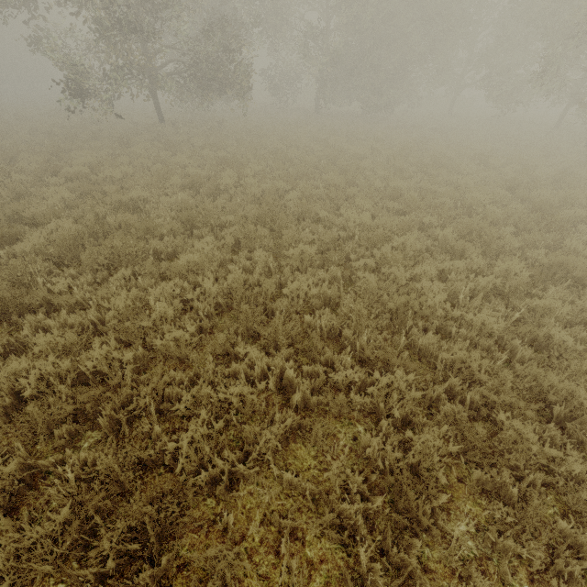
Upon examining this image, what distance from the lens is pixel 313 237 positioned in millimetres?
6918

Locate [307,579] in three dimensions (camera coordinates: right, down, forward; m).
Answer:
(0.12, 2.39, 2.46)

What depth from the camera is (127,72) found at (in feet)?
51.9

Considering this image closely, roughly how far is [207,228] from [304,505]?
6.08 metres

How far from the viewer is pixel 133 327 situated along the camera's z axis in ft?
14.1

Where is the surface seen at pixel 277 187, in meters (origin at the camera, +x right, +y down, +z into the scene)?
(-0.50, -3.30, 9.16)

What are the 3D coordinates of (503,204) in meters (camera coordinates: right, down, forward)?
(6.57, -2.77, 9.20)

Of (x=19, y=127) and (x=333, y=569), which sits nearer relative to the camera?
(x=333, y=569)

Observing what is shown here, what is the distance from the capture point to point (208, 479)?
286cm

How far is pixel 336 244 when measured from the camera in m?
6.73

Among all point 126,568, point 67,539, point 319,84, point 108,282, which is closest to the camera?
point 67,539

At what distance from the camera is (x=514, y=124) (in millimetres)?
22391

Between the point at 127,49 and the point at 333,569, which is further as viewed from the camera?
the point at 127,49

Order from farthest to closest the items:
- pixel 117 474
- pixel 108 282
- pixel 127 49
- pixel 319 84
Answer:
pixel 319 84 > pixel 127 49 > pixel 108 282 > pixel 117 474

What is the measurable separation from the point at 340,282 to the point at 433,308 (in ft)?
5.75

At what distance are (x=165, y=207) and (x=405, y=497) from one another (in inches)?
340

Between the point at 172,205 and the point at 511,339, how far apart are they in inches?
339

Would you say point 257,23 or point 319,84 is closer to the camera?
point 257,23

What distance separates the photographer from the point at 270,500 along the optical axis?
2.83 meters

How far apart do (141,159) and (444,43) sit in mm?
23384

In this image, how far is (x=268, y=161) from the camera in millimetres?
12672

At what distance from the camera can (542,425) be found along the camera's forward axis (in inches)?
134

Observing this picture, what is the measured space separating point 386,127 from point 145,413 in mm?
23111
